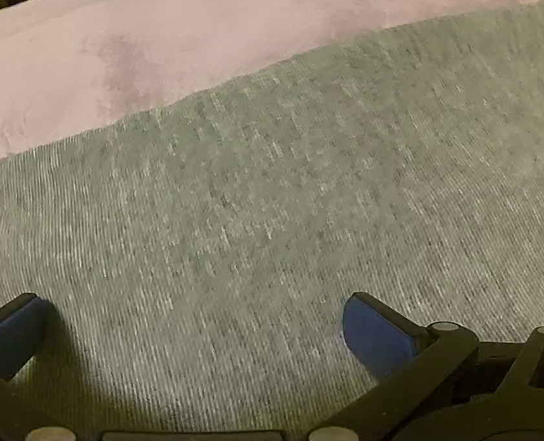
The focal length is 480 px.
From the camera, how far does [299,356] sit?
0.140m

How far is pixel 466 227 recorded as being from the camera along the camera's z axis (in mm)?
162

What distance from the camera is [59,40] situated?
29.1 cm

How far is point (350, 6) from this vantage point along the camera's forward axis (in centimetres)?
27.8

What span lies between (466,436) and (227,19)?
0.915 feet

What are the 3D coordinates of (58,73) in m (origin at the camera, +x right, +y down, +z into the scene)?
(-0.129, -0.090, 0.260)

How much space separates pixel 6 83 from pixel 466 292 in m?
0.281

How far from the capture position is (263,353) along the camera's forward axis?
0.464ft

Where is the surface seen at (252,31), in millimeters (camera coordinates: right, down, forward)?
(-9, -111, 267)

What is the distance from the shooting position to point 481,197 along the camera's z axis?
6.64 inches

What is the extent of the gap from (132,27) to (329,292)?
0.763 feet

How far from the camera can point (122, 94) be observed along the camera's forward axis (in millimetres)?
237

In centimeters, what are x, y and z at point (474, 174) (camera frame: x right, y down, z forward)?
(8.0, -1.7, 17.5)

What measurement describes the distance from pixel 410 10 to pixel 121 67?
180mm

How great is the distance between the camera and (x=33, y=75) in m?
0.263

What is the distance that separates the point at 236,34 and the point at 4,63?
0.166 meters

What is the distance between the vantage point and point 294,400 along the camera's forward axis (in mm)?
129

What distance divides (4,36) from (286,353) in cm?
33.3
